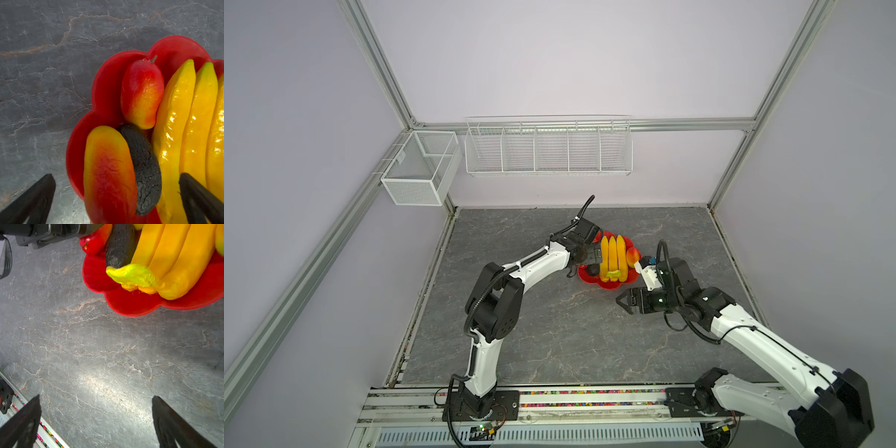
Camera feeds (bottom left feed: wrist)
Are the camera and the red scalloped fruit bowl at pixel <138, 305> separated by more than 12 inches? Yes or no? No
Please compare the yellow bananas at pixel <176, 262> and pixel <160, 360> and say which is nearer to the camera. The yellow bananas at pixel <176, 262>
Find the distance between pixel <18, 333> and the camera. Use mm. 367 millimeters
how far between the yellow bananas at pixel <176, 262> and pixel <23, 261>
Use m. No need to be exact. 0.48 meters
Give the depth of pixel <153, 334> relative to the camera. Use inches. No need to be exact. 9 inches
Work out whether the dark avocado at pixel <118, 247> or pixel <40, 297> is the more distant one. Pixel <40, 297>
